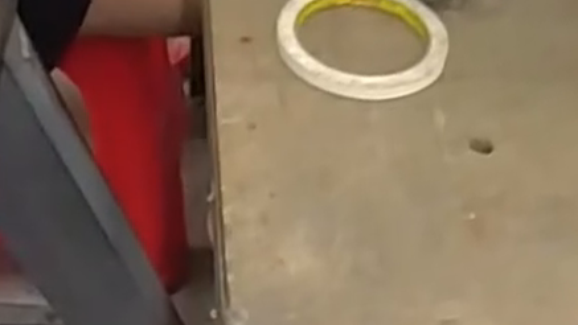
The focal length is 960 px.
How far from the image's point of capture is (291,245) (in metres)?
0.444

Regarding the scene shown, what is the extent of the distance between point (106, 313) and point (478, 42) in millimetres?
582

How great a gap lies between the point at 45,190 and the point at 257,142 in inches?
15.33

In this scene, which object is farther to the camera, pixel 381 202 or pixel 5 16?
pixel 5 16

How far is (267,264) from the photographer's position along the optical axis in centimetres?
43.7

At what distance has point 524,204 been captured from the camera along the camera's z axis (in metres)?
0.474

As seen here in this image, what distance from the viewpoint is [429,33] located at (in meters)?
0.555

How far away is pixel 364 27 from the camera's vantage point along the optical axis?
56.0 cm

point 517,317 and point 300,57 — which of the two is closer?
point 517,317

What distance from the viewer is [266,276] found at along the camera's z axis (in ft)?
1.420

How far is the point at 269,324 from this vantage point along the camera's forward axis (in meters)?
0.417

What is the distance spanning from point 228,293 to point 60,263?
549mm

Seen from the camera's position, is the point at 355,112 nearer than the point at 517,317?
No

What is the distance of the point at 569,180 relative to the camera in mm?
483

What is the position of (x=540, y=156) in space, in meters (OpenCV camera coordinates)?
(0.132, -0.003, 0.497)

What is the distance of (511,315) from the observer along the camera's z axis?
0.427 metres

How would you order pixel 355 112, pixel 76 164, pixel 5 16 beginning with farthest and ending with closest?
pixel 76 164
pixel 5 16
pixel 355 112

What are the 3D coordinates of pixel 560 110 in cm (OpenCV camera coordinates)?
(15.0, -2.9, 52.4)

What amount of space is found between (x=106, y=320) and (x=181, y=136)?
50.2 cm

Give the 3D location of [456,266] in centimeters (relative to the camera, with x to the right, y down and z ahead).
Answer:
(7.9, 4.9, 44.7)

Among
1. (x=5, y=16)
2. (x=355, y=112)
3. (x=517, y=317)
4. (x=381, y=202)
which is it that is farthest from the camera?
(x=5, y=16)

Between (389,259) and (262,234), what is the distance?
0.061 metres

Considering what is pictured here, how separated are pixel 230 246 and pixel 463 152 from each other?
0.137 meters
